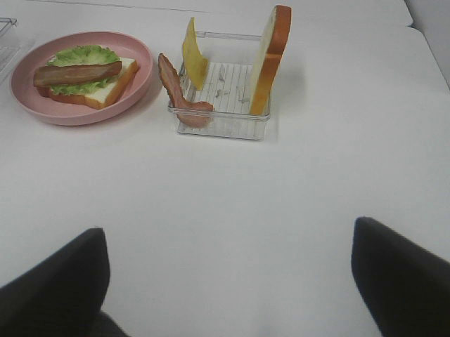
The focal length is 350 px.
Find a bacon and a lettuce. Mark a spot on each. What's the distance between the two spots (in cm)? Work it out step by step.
Bacon: pixel (49, 75), depth ≈ 51.6 cm
Lettuce: pixel (93, 54), depth ≈ 55.7 cm
Gap across the image ≈ 6.4 cm
Depth gap = 55.7 − 51.6 = 4.1 cm
Total distance = √(gap across the image² + depth gap²) = √(6.4² + 4.1²) = 7.6 cm
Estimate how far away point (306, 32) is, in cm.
65.4
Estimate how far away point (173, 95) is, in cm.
45.9
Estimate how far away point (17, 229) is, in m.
0.389
